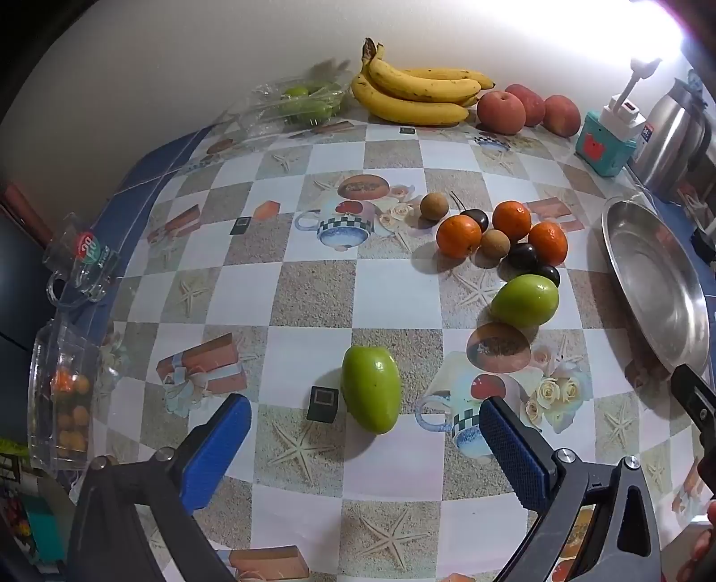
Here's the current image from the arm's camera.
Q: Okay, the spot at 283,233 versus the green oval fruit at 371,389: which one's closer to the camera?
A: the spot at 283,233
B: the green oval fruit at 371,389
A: B
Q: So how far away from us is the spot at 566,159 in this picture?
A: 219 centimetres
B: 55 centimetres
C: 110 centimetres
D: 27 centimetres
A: D
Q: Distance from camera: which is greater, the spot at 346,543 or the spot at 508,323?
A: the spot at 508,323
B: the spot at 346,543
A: A
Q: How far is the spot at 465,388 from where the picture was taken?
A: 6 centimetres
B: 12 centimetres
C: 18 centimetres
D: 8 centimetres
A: C
